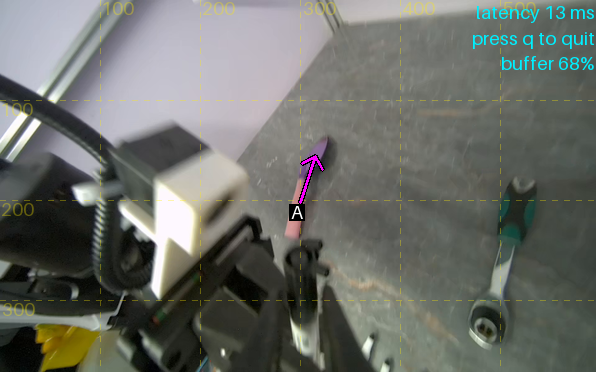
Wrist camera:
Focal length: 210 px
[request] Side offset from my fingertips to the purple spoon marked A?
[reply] 28 mm to the right
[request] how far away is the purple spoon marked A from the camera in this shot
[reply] 399 mm
